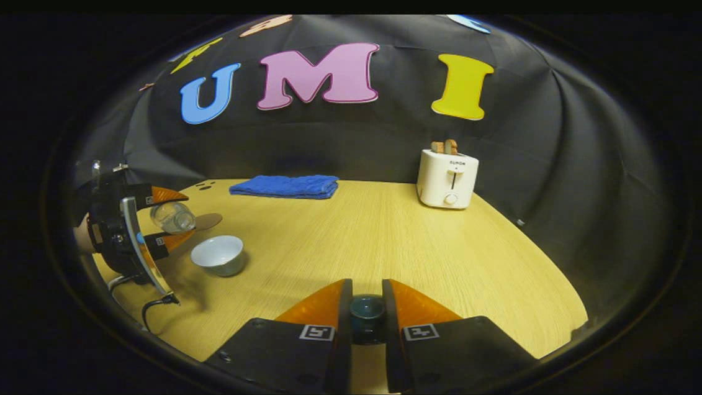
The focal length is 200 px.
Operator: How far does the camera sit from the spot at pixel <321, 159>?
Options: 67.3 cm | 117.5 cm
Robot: 67.3 cm
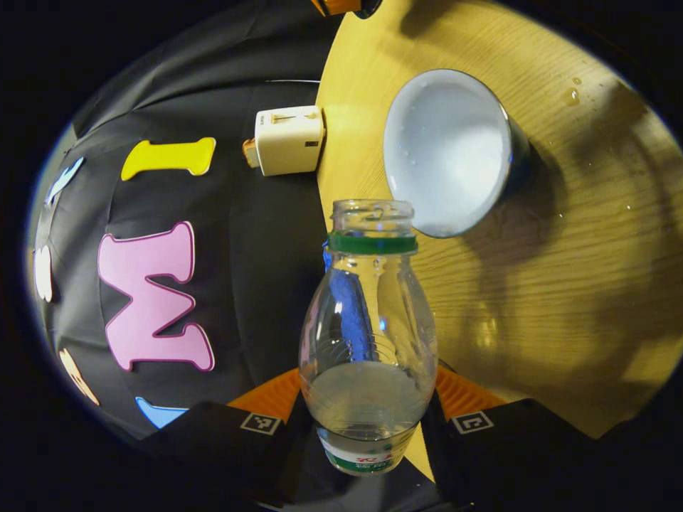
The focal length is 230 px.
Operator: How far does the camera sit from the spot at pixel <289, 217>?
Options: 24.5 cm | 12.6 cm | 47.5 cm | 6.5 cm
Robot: 47.5 cm
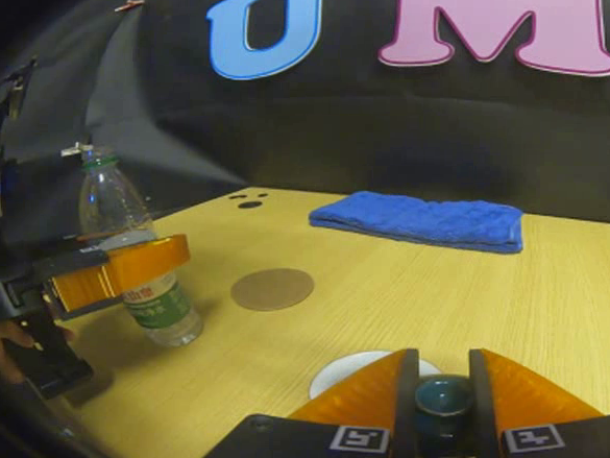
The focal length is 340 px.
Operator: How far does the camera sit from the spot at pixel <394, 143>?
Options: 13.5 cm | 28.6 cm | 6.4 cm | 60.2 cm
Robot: 60.2 cm
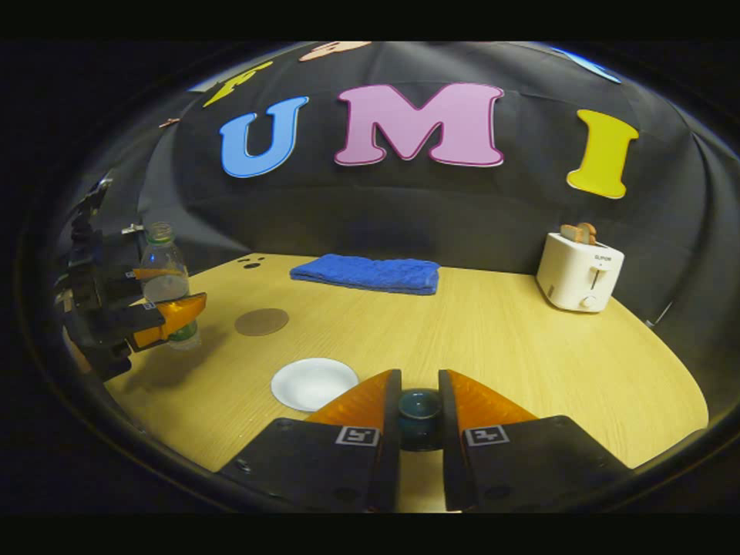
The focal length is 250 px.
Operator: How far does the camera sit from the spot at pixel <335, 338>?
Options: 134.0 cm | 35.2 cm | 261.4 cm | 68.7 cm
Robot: 35.2 cm
